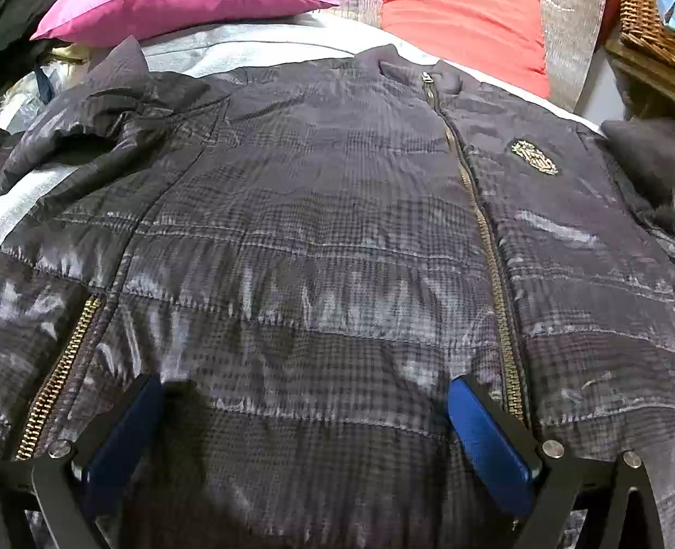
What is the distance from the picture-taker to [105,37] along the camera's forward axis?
11.32 inches

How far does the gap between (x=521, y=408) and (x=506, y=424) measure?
30mm

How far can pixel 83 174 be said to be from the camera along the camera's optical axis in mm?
152

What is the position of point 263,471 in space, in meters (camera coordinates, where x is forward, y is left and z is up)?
(0.080, 0.019, -0.055)

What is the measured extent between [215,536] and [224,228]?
12.6 cm

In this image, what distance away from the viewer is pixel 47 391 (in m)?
0.085

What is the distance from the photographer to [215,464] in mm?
80

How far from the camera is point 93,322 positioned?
0.108 m

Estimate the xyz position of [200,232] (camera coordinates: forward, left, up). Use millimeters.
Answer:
(145, 63, 20)

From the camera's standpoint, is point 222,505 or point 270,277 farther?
point 270,277

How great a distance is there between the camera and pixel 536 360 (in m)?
0.108

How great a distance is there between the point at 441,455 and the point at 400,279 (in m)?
0.070

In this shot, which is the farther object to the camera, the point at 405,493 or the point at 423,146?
the point at 423,146

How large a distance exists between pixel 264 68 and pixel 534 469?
412mm

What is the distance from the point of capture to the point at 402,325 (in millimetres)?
119

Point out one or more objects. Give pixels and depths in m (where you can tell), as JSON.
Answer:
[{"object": "red cushion", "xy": [463, 28], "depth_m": 0.532}, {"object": "dark quilted jacket", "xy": [332, 235], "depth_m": 0.148}, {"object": "wicker basket", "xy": [673, 38]}]

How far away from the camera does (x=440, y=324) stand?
119mm

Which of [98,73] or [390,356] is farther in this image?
[98,73]
